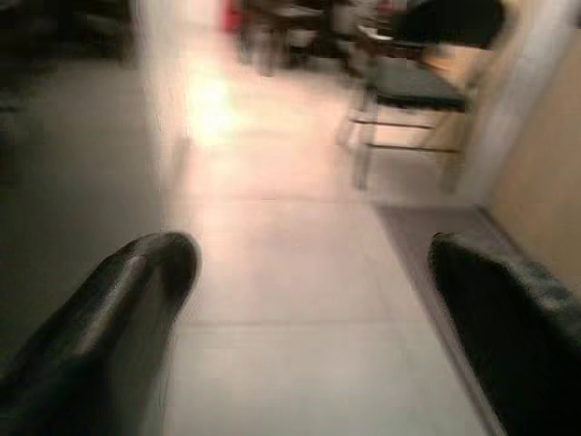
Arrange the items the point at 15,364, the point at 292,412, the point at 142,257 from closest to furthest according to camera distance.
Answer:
1. the point at 15,364
2. the point at 142,257
3. the point at 292,412

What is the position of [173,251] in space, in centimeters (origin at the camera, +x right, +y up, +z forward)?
(-2.8, -0.9, 8.7)

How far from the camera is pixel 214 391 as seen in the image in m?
0.816

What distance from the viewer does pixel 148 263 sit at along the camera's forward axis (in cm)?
7.6

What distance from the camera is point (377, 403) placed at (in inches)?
32.49

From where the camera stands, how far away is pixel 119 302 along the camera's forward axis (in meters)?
0.065

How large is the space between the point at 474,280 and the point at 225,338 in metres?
0.886

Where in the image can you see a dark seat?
(408, 101)

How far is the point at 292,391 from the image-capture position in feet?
2.720

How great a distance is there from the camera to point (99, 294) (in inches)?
2.52

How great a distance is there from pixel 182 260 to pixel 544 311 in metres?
0.077

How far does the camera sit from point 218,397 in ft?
2.650

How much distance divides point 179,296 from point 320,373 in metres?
0.849

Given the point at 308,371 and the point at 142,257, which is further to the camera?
the point at 308,371

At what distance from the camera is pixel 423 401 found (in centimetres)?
83.4

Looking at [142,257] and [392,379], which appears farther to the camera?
[392,379]

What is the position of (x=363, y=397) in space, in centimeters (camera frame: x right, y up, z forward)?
(16.6, -41.7, 83.2)
